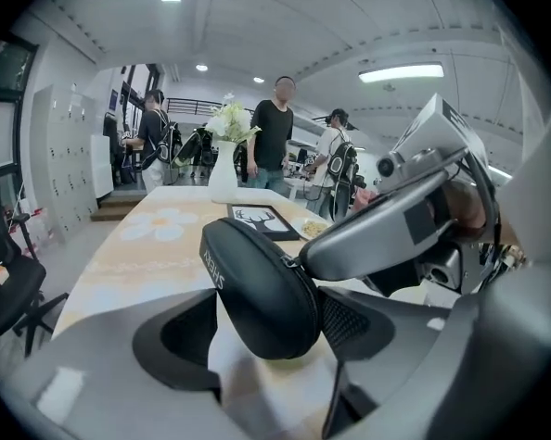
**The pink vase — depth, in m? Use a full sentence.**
No pink vase in view, so I can't say.

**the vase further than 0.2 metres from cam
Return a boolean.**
True

